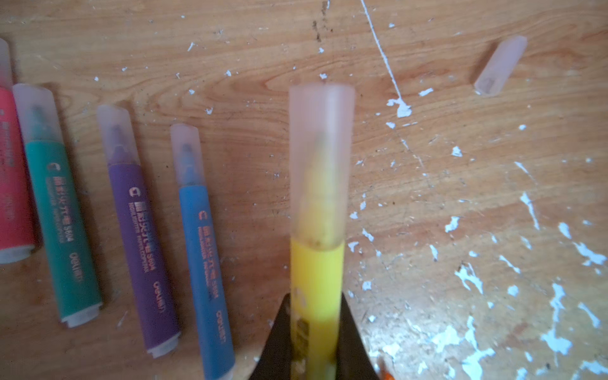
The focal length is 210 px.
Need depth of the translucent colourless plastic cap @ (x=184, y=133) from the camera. The translucent colourless plastic cap @ (x=184, y=133) sits about 0.127 m away.
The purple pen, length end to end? My estimate is 0.137 m.
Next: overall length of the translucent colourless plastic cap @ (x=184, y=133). It measures roughly 0.035 m.
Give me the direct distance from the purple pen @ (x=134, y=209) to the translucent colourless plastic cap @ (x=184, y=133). Looks like 0.048 m.
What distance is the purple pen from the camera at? Its depth is about 0.119 m.
